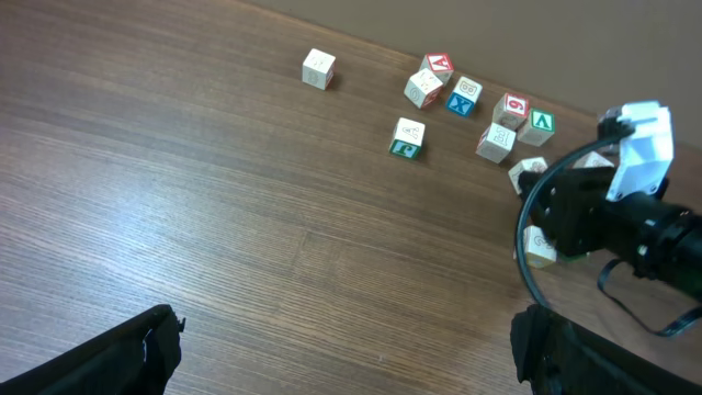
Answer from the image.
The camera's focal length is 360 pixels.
The real-world width of the cat cube near (422,88) is close to 4 cm.
Relative to the camera, the pale cube near (510,113) sits at a depth of 42 cm.
Seen from the camera, the cat cube near (422,88) lies at a depth of 42 cm.
